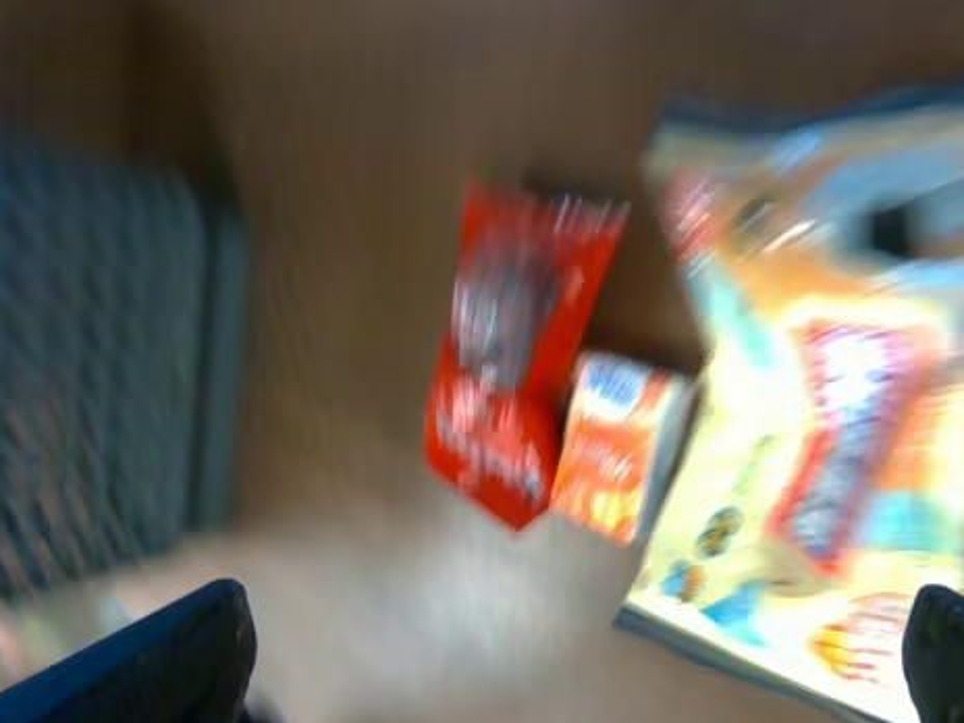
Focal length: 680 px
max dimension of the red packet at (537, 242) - 6.3 inches
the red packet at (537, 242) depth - 12.9 inches
